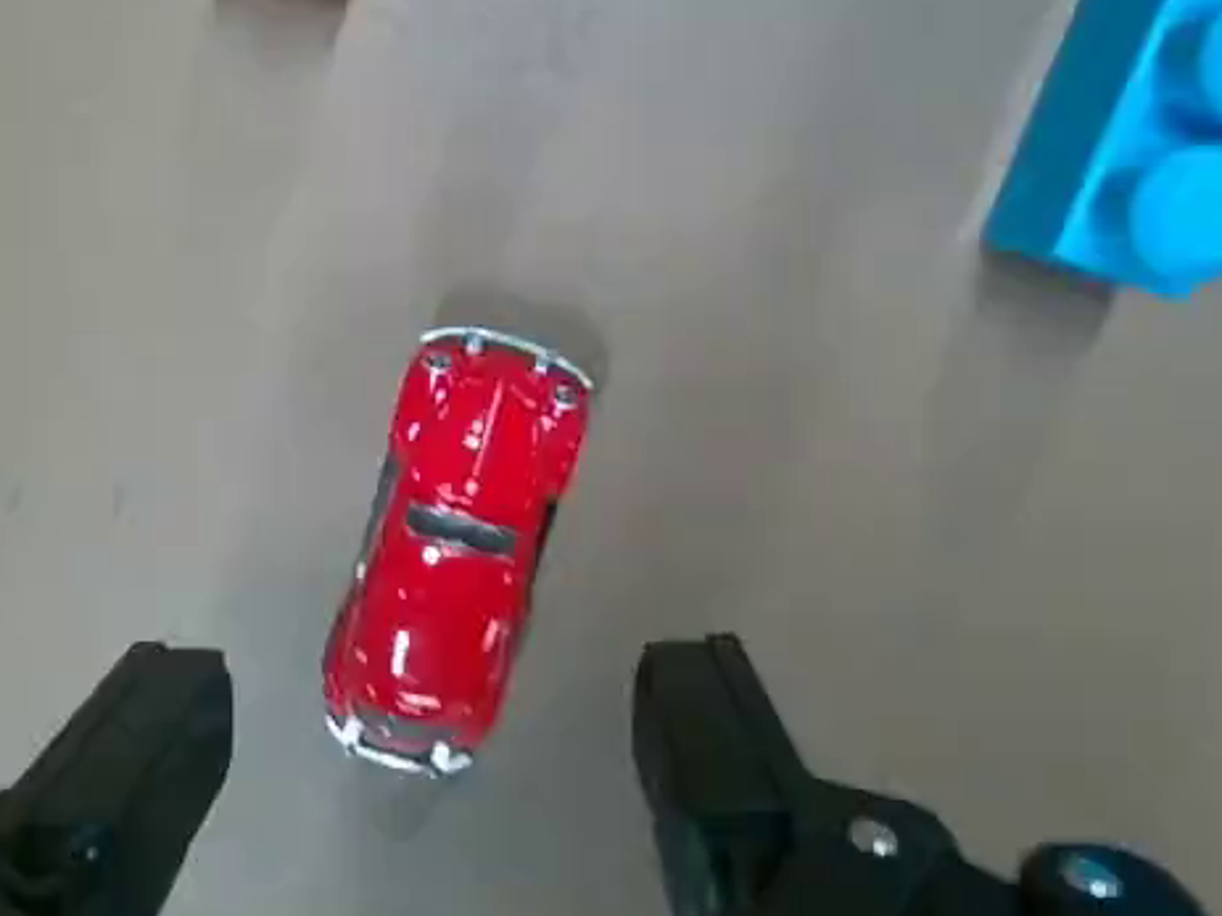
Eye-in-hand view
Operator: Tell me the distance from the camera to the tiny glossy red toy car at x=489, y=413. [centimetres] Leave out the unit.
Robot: 23.0
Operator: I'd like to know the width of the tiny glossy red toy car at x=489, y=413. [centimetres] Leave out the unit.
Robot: 4.2
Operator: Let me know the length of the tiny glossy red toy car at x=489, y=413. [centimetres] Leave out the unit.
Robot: 11.1
